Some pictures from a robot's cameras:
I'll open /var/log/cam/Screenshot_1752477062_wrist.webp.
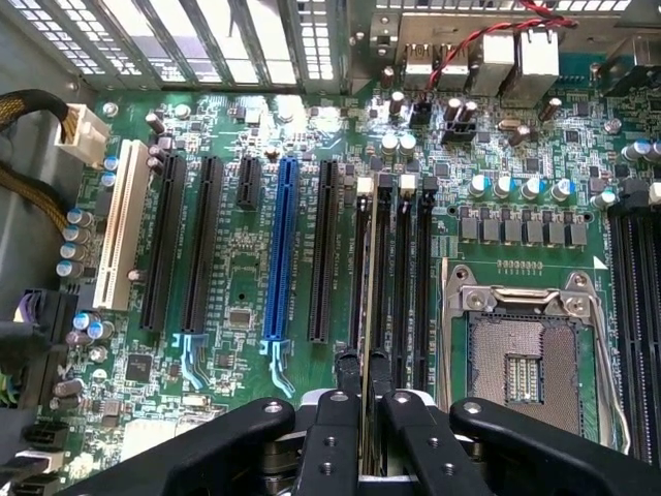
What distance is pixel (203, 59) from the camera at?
about 202mm

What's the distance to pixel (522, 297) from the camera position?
about 191mm

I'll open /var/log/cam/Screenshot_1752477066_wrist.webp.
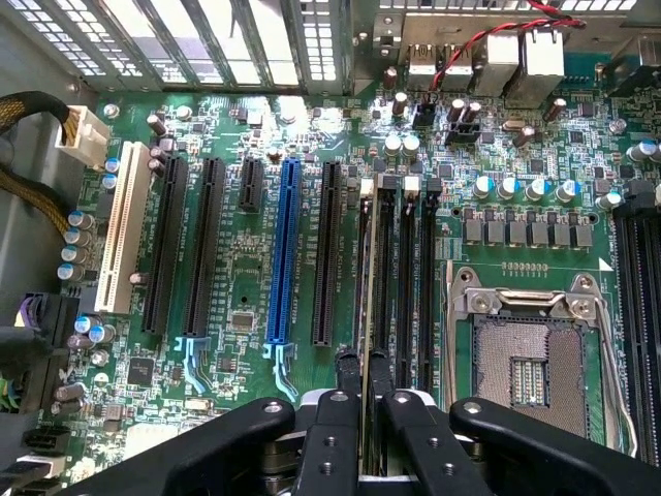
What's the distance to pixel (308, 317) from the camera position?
about 196mm

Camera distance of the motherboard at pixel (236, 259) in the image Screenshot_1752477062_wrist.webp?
about 206mm

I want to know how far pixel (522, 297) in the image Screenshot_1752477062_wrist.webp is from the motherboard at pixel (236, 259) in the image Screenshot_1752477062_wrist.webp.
about 140mm

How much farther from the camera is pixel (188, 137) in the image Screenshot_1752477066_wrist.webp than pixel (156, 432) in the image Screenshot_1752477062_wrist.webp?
33mm

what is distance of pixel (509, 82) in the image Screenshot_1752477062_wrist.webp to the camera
about 201mm

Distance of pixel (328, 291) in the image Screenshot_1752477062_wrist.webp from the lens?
about 196mm

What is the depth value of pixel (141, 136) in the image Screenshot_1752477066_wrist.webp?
about 221mm

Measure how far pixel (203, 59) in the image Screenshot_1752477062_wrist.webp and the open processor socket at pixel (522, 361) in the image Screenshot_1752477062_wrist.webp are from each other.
about 212mm

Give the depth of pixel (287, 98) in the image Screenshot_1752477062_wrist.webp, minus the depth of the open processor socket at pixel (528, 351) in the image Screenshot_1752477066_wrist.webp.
37mm

